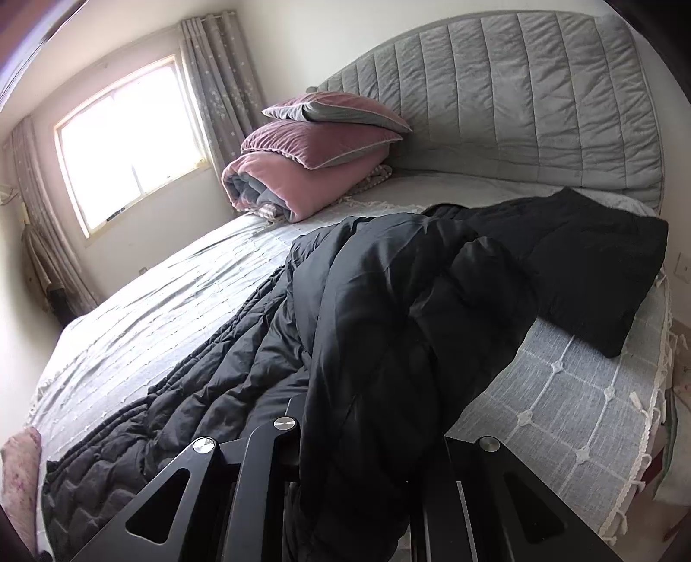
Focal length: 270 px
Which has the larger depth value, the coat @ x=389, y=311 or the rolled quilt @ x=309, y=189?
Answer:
Looks like the rolled quilt.
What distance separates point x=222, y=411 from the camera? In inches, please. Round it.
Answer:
It's 10 inches away.
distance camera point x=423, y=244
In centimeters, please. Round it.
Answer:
8 centimeters or so.
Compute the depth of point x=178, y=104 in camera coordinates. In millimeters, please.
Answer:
Around 1530 millimeters.
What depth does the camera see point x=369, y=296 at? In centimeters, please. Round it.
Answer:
Estimated at 7 centimeters.
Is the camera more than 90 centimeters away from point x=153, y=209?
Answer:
Yes
